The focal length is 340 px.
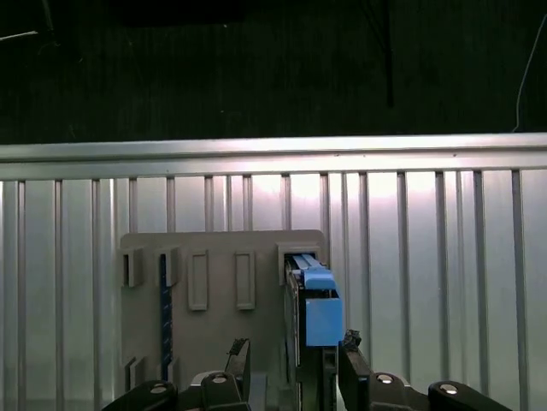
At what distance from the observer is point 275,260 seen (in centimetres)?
33.7

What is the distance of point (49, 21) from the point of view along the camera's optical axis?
45.55 inches

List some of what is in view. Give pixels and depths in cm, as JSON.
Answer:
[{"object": "holder", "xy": [214, 258], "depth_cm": 33.7}]

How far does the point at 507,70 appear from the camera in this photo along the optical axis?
1.157 meters

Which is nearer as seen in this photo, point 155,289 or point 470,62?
point 155,289

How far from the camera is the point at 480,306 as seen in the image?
0.342 metres

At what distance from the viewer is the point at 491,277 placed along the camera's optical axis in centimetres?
34.3

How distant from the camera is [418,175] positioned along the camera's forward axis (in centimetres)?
34.7

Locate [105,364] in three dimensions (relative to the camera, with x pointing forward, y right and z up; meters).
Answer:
(0.344, -0.173, -0.159)

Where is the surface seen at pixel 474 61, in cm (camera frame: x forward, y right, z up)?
(115.7, 69.6, 51.2)

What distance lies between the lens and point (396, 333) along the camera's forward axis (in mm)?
343

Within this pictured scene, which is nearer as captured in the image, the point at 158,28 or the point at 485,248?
the point at 485,248

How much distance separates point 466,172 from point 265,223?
0.214 meters

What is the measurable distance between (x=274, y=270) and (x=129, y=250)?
0.460 ft

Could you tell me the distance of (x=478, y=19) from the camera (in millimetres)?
1166

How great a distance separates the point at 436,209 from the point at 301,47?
982 mm

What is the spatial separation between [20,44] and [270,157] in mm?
1301
